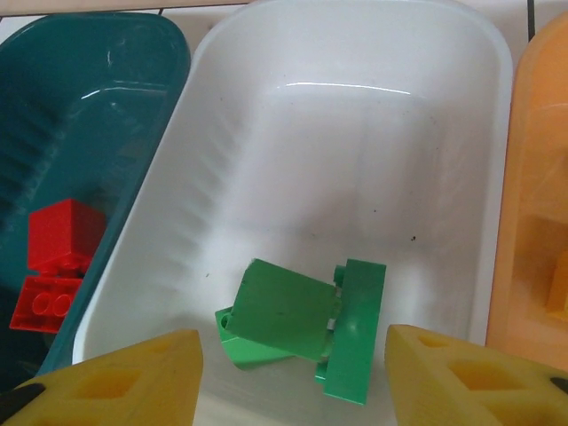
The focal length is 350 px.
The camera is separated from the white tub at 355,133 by 0.231 m.
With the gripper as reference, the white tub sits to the right.
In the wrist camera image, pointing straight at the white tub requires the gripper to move up.
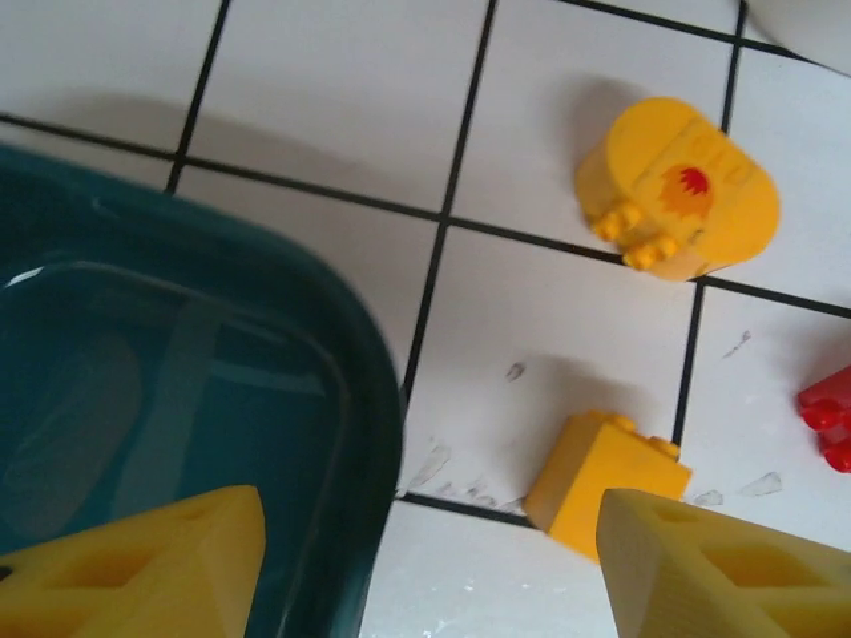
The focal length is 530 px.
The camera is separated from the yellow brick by 0.156 m.
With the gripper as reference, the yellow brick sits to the right.
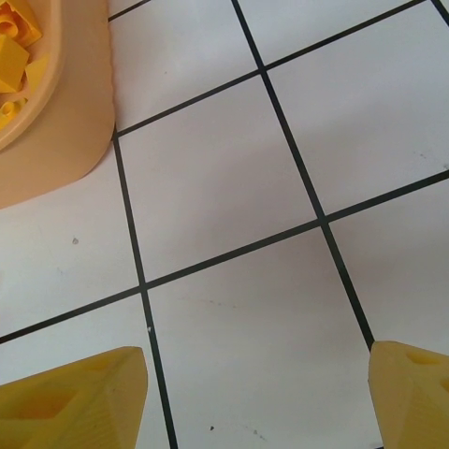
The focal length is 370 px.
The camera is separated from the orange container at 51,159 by 0.195 m.
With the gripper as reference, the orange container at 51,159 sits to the left.
